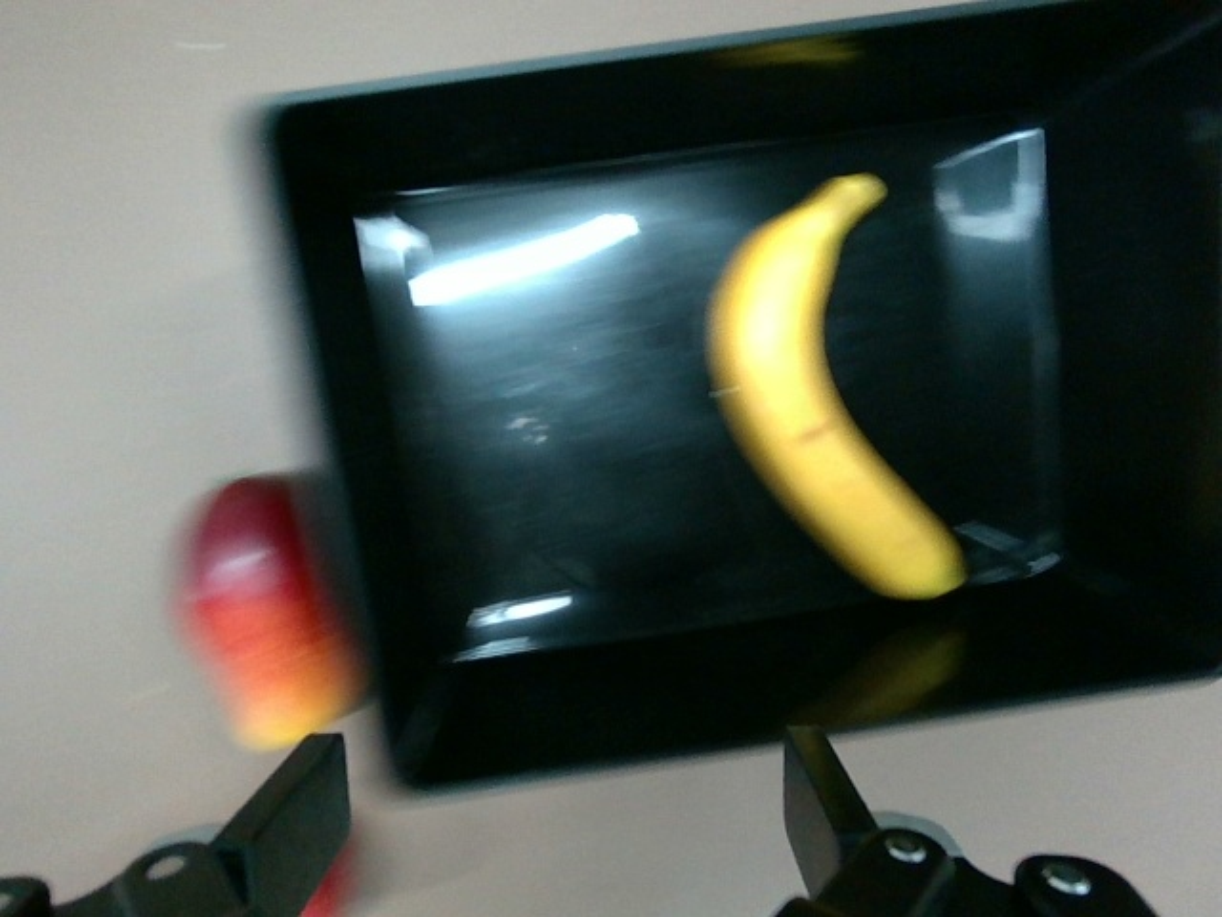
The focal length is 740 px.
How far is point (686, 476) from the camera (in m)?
0.35
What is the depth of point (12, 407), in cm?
33.6
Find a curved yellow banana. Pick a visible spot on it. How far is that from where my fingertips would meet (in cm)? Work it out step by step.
Where the fingertips would meet: at (570, 746), depth ≈ 16.4 cm
Curved yellow banana: at (795, 430), depth ≈ 31.6 cm
Forward = object depth - fingertip depth = 31.6 - 16.4 = 15.2 cm
Right of the fingertips ≈ 8.6 cm
Down from the fingertips ≈ -7.8 cm
Straight-line distance = sqrt(forward^2 + right^2 + down^2) = sqrt(15.2^2 + 8.6^2 + (-7.8)^2) = 19.1 cm
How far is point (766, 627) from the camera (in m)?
0.35
